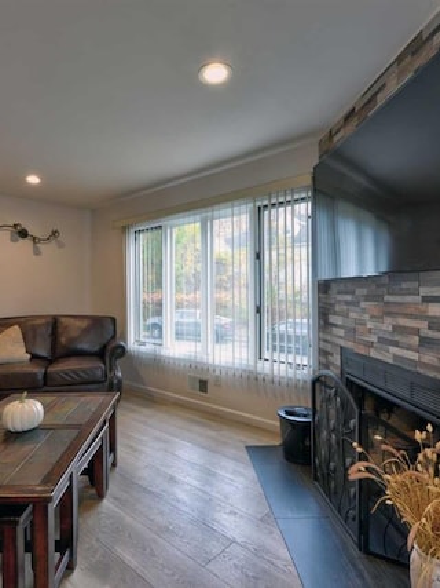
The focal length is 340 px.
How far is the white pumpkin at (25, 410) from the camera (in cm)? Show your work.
Edge pixels: (2, 413), (44, 413)
True span ≈ 21.0 cm
Span in pixels = 44 − 2 = 42 px
Distance = focal length × true span / span in pixels = 340 × 21.0 / 42 = 170.0 cm
